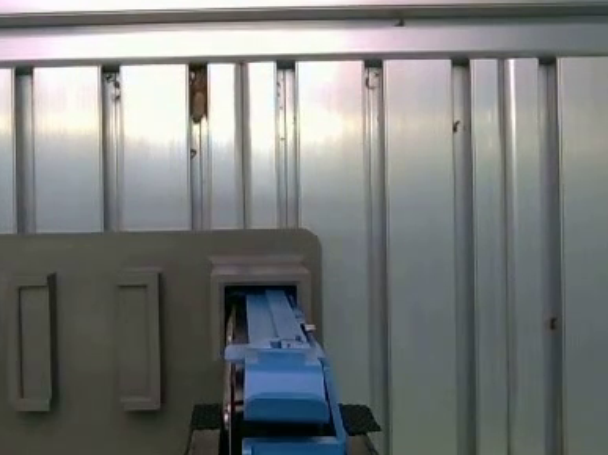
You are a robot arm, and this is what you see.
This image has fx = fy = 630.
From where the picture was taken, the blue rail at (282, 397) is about 13 centimeters away.
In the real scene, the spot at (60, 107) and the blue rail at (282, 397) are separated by 20 centimeters, point to point.
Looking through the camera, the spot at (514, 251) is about 30 centimeters away.
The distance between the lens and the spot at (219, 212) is 28 centimeters.
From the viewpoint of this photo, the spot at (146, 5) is 27 centimeters away.
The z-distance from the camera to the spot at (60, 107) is 27 centimeters.
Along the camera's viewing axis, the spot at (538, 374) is 30 centimeters out.
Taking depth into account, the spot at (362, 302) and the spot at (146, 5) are 17 centimeters apart.
